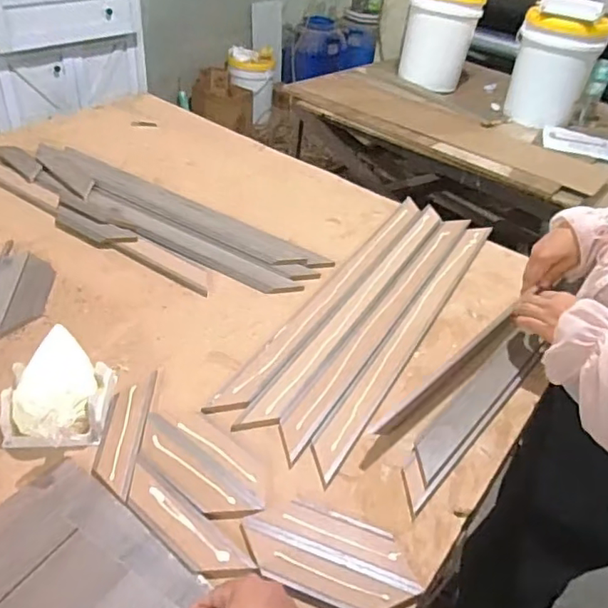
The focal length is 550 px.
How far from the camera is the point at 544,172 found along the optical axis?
6.017ft

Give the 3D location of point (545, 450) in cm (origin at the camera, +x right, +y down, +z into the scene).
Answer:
(37.5, 22.8, 84.6)

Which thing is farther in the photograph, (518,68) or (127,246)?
(518,68)

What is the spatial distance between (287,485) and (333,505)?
5.5 cm

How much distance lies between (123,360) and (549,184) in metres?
1.43

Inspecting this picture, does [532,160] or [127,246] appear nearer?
[127,246]

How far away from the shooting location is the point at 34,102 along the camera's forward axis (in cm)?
226.4

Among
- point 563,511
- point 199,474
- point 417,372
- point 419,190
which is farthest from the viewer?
point 419,190

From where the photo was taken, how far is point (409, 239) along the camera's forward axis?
1.02 metres

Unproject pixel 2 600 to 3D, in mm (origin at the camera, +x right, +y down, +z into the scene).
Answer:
(-266, 262, 487)

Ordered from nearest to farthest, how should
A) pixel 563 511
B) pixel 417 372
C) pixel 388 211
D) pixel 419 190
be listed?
pixel 417 372 → pixel 563 511 → pixel 388 211 → pixel 419 190

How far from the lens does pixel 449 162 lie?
1.81m

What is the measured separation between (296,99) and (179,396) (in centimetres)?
173.0

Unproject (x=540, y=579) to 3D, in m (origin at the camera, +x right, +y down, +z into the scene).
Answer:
(0.394, 0.458, 0.904)

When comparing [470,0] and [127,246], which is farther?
[470,0]

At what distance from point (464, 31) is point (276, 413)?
6.381 feet

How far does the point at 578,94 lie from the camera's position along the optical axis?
1986mm

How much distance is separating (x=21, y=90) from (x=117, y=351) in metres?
1.91

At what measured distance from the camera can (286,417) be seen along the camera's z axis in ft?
2.24

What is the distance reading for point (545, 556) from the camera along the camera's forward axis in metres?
0.87

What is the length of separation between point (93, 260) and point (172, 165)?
1.132 ft

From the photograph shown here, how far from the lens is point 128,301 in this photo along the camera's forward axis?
844 millimetres

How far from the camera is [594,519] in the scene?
824 mm
